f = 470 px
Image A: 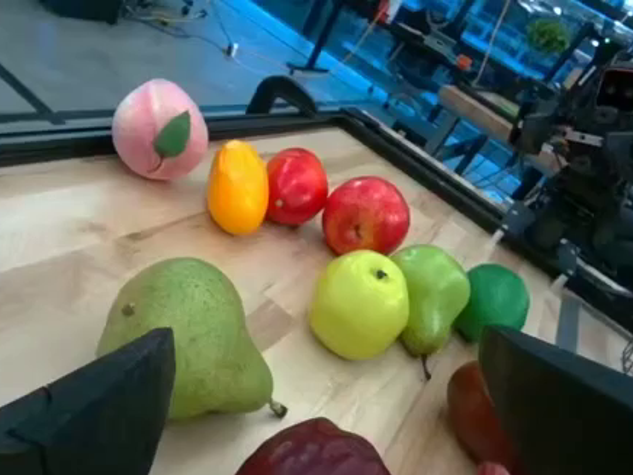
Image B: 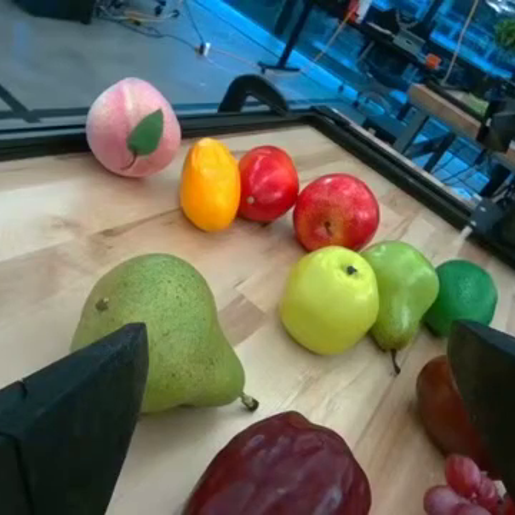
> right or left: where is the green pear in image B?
right
